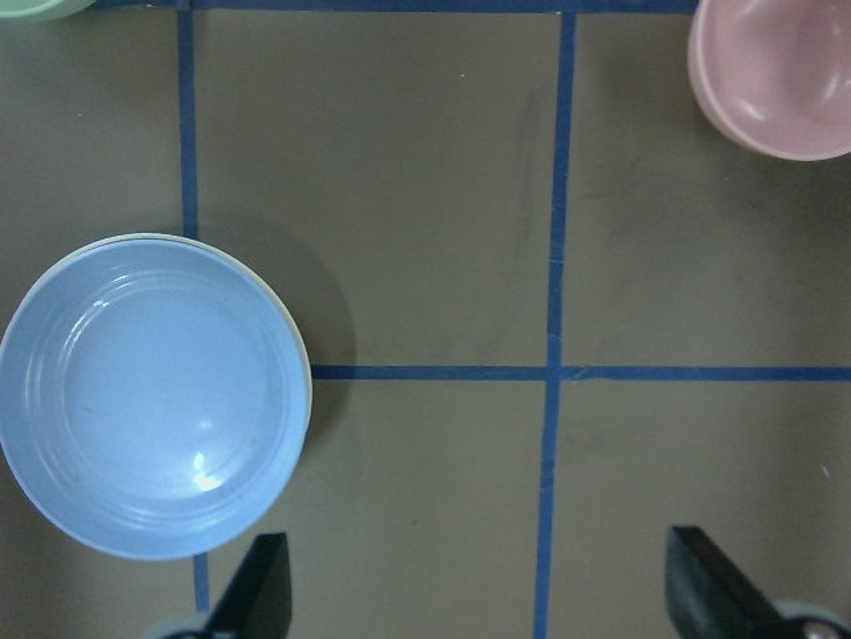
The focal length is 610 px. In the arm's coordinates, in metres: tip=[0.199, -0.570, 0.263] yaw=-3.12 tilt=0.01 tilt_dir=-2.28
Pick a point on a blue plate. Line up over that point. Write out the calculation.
Blue plate: at (154, 372)
Spot straight below the gripper: (443, 372)
Error right in the image: about -0.197 m
Error up in the image: about 0.003 m
Image right, in the arm's axes = (cos(yaw), sin(yaw)) = (cos(-3.12), sin(-3.12)) = (-1.000, -0.022)
Image up, in the arm's axes = (-sin(yaw), cos(yaw)) = (0.022, -1.000)
Move = error right * image right + error up * image up = -0.197 * (-1.000, -0.022) + 0.003 * (0.022, -1.000) = (0.197, 0.001) m
New position = tip + move = (0.199, -0.570) + (0.197, 0.001) = (0.396, -0.569) m
Length of the move = sqrt(0.197^2 + 0.001^2) = 0.197 m
Lined up before the move (within 0.02 m)? 0.197 >= 0.02, so no
